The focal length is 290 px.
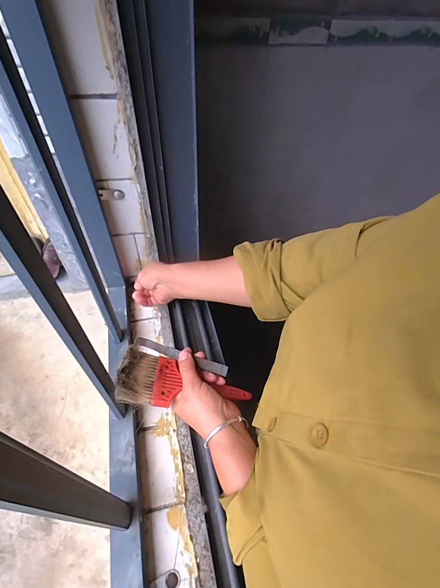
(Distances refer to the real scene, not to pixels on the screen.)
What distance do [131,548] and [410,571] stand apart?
0.958 ft

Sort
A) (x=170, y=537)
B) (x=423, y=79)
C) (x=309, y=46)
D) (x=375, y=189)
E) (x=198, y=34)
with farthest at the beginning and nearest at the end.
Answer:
1. (x=375, y=189)
2. (x=423, y=79)
3. (x=309, y=46)
4. (x=198, y=34)
5. (x=170, y=537)

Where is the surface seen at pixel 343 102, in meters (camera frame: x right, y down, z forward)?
(0.465, -0.699, 1.163)

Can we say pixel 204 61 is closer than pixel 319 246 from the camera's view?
No

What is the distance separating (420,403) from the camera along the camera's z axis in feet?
0.513

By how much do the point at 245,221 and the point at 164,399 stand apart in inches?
48.09

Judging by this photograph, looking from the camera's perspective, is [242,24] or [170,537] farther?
[242,24]

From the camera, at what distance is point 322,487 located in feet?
0.600

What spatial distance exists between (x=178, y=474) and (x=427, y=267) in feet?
1.216

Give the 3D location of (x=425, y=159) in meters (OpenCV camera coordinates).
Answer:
(0.925, -0.582, 1.363)

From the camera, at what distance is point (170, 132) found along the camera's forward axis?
0.417m

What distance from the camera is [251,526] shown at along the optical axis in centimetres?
24.8

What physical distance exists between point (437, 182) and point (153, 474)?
5.731 feet

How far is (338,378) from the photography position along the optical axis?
20.3 cm

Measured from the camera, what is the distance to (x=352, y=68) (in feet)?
3.498

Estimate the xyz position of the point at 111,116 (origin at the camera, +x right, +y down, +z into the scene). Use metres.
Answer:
(-0.142, -0.225, 0.403)

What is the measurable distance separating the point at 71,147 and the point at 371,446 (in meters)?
0.456

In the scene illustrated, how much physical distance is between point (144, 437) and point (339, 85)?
50.75 inches

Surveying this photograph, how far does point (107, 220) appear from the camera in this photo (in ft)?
1.639

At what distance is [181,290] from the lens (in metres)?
0.455

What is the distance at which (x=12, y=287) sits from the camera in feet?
6.050

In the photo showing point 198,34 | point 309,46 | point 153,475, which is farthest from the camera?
point 309,46

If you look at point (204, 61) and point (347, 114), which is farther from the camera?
point (347, 114)
